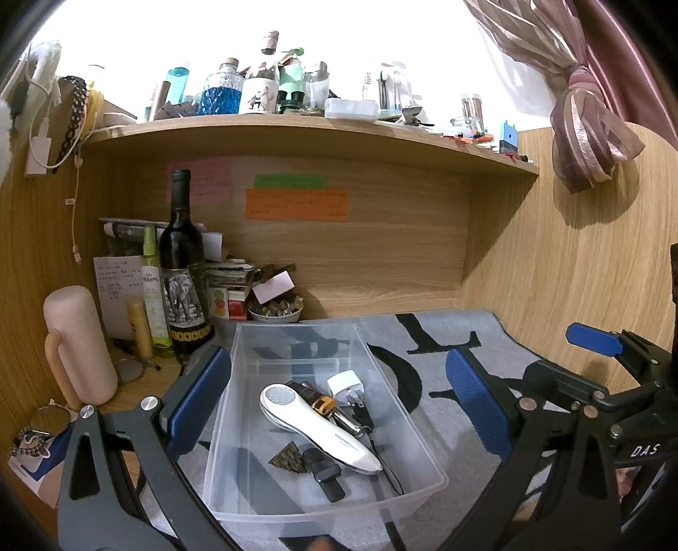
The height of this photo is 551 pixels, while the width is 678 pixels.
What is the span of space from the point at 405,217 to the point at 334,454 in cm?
48.9

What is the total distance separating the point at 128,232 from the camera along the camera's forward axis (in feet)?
1.015

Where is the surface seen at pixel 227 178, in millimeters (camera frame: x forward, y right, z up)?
(457, -223, 189)

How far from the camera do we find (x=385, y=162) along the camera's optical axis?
1.685 feet

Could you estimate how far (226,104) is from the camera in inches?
10.60

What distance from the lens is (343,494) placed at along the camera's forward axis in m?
0.165

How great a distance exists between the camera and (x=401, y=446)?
188mm

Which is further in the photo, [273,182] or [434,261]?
[434,261]

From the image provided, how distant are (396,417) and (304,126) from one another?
0.325 m

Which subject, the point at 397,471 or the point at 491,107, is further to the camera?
the point at 491,107

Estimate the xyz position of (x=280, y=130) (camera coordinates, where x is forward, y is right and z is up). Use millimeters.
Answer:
(288, -76, 181)

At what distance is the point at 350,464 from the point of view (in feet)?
0.630

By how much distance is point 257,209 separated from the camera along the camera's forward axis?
19.23 inches

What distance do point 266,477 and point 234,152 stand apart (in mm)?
492

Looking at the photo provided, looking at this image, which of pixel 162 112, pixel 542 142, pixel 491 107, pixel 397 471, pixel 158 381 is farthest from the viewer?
pixel 491 107

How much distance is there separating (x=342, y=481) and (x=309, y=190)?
1.584 feet

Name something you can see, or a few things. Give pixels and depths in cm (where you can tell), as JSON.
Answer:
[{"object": "orange band", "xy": [325, 405]}, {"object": "wine bottle", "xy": [182, 263], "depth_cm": 30.5}, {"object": "clear plastic bin", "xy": [297, 329]}, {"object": "cluttered shelf", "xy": [321, 131], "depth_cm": 29.2}, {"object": "brown patterned triangle", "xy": [288, 458], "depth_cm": 18.9}, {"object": "white charger plug", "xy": [345, 382], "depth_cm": 28.9}]

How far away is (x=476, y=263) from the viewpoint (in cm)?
57.2
